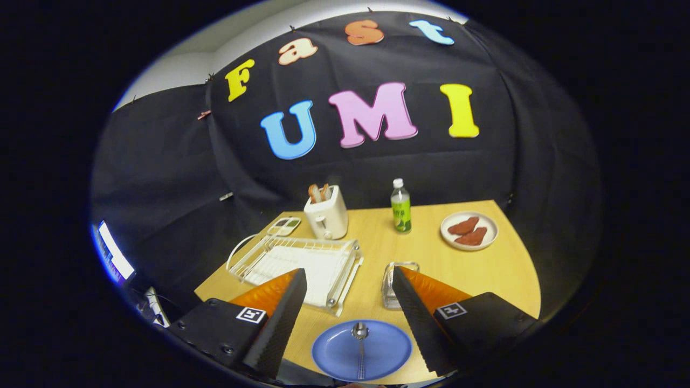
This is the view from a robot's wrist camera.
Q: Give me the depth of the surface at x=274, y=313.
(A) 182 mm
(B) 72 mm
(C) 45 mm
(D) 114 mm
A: (B) 72 mm
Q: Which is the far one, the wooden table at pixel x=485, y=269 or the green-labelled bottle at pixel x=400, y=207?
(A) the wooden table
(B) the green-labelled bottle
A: (B) the green-labelled bottle
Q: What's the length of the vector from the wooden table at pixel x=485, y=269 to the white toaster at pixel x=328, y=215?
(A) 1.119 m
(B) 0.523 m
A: (B) 0.523 m
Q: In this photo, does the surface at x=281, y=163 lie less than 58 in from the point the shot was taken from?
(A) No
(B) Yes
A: (B) Yes
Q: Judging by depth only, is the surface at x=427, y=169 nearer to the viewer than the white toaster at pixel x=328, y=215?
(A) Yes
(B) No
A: (B) No
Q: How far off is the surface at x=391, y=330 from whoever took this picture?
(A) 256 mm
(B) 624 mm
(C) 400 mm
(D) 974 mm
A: (A) 256 mm
